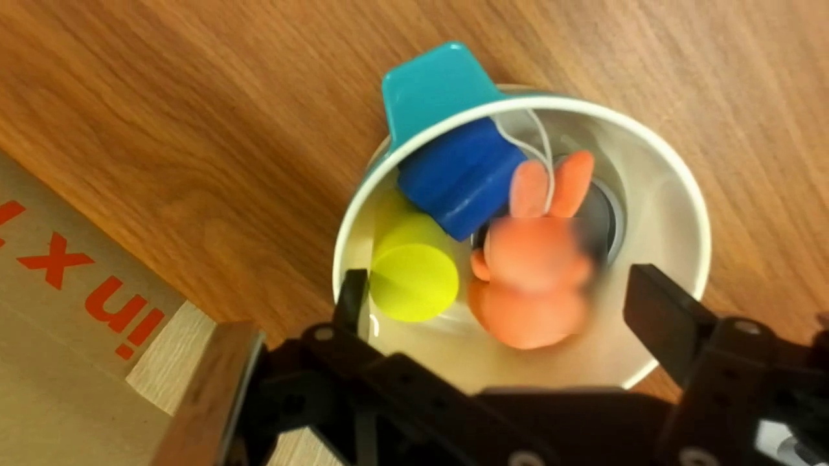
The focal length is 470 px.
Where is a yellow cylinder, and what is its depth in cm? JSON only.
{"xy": [414, 281], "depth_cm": 15.9}
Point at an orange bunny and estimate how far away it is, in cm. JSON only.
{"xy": [527, 311], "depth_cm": 18.6}
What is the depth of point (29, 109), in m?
0.196
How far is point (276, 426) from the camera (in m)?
0.114
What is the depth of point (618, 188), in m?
0.195
